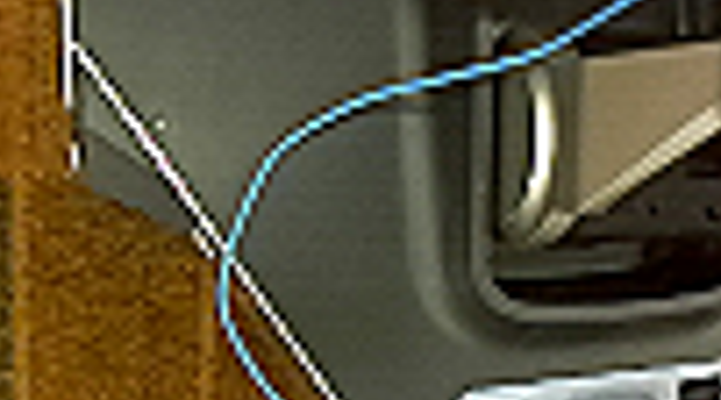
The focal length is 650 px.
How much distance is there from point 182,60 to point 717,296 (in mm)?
372

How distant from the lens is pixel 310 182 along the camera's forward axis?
0.388 meters

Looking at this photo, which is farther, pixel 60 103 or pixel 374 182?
pixel 60 103

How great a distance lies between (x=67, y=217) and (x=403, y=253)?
1.341 feet

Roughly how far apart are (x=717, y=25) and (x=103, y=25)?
40.5 cm

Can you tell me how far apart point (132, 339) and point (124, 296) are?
46mm

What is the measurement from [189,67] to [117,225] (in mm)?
343

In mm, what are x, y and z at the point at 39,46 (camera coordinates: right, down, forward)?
(-302, -144, 646)

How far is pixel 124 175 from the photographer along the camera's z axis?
39.6 centimetres

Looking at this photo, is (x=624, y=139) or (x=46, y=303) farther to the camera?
(x=46, y=303)

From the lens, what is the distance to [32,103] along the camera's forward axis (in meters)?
0.649

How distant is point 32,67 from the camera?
647mm

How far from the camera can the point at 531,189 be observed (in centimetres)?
33.6

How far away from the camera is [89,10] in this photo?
37.1cm

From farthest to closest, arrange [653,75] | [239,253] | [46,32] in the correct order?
[46,32], [239,253], [653,75]

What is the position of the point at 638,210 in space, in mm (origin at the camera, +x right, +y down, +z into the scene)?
(130, 5, 294)

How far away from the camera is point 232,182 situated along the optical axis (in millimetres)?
382

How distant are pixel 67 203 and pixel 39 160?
0.048 m

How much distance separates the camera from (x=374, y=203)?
0.398m

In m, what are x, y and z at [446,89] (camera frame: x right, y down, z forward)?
(0.051, -0.065, 0.383)

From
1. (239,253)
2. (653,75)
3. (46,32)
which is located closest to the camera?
(653,75)

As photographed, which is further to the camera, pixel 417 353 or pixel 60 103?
pixel 60 103

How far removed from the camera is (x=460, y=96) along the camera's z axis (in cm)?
38.1
